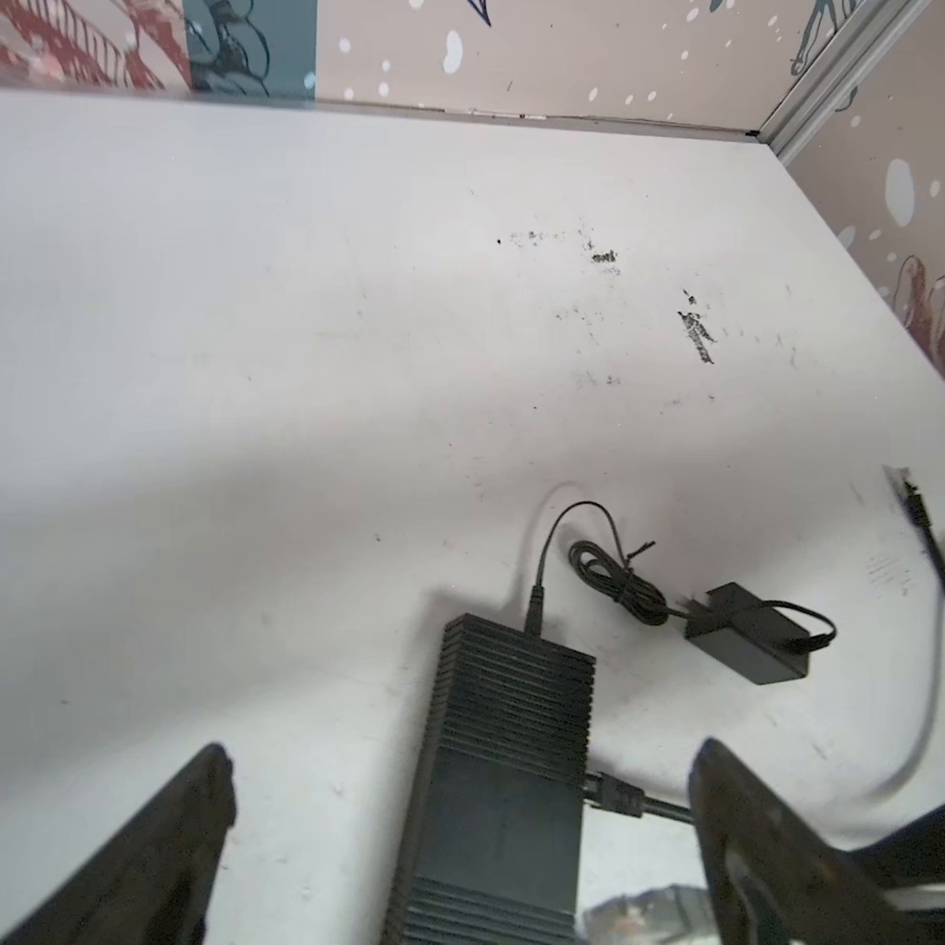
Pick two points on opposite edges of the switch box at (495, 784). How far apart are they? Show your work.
Actual span ~ 6.8 cm
Endpoints: (414, 779), (582, 791)
Span in the image = sqrt((582 - 414)**2 + (791 - 779)**2) = 168 px
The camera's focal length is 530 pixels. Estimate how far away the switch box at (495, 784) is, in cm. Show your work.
Depth = focal length * actual span / span in the image = 530 * 6.8 / 168 = 21.5 cm
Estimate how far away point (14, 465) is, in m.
0.22
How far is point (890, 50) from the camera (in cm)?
55.6
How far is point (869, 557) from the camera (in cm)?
37.0
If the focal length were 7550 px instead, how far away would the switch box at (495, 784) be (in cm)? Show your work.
Depth = focal length * actual span / span in the image = 7550 * 6.8 / 168 = 305.6 cm
